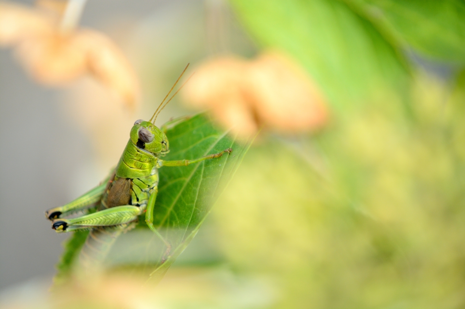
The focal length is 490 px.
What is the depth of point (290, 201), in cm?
10.9
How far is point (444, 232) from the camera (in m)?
0.092
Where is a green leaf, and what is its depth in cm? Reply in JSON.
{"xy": [179, 196], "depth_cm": 6.6}
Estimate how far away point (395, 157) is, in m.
0.090
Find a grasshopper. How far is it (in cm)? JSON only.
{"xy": [126, 187], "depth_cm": 8.4}
